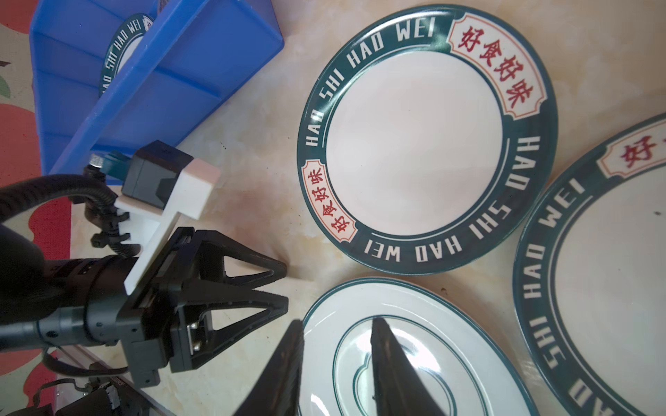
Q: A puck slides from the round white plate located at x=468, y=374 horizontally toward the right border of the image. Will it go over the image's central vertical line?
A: No.
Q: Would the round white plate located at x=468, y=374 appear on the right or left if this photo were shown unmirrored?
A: Right.
